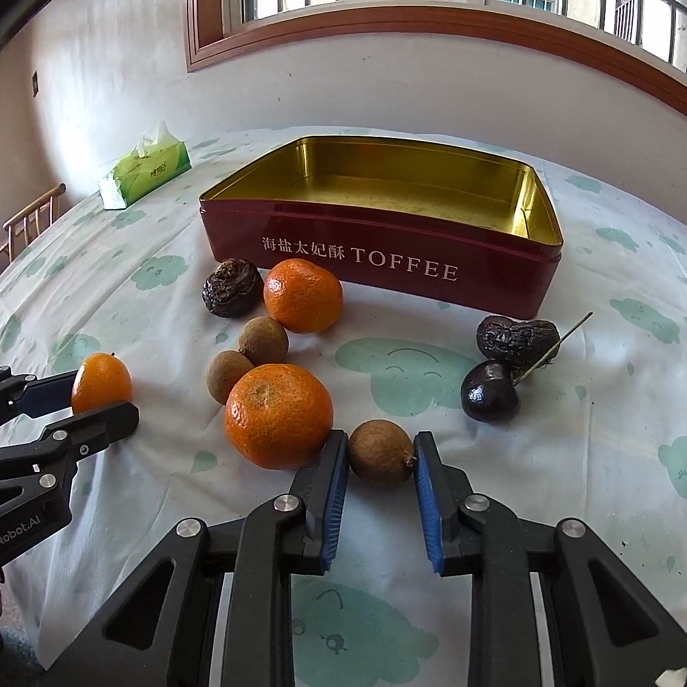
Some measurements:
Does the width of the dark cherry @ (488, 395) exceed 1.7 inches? No.
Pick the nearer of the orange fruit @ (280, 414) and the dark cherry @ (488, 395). The orange fruit.
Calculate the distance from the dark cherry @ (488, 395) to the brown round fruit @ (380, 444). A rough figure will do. 2 inches.
